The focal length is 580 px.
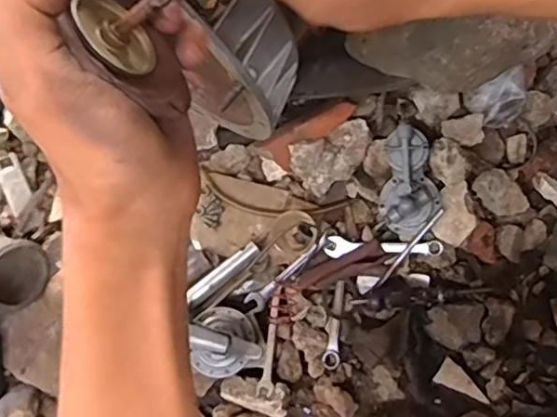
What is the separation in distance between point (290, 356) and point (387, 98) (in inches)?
13.51

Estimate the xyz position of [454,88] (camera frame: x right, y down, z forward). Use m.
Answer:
(0.182, -0.125, 0.581)

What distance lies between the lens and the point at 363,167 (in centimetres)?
72.5

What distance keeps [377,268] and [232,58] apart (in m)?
0.36

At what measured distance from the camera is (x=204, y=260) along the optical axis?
72.7 cm

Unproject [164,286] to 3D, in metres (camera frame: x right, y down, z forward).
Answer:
(-0.044, 0.031, 0.245)

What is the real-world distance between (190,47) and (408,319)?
0.48 metres

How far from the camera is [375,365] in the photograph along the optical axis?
0.69 metres

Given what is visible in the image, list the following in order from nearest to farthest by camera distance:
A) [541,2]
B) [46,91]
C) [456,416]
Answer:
[46,91] < [541,2] < [456,416]

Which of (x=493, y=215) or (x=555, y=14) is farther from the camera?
(x=493, y=215)

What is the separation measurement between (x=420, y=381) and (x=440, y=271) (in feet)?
0.43

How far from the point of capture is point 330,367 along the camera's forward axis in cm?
70.1

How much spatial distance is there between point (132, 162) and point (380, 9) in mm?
122

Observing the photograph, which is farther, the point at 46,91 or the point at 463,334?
the point at 463,334

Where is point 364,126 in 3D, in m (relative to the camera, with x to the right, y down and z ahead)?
(0.105, -0.101, 0.704)

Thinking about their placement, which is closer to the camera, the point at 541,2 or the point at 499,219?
the point at 541,2

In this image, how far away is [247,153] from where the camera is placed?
753 millimetres

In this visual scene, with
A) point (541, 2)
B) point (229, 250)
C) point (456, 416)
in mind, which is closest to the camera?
point (541, 2)

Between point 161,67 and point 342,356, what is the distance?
520 millimetres

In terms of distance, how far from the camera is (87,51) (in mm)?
226

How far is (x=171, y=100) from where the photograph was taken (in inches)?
9.86

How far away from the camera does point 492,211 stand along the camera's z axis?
0.68 m

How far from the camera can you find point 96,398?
23.3 centimetres
